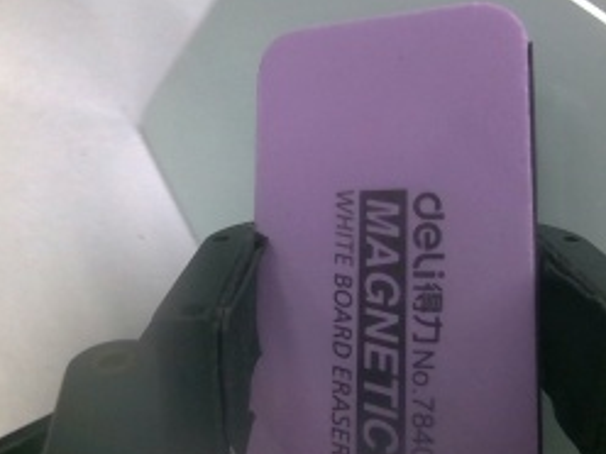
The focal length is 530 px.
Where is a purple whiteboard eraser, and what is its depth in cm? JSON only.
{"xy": [394, 443], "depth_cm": 7.6}
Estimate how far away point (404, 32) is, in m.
0.085
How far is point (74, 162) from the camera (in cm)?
17.5
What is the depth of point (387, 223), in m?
0.081
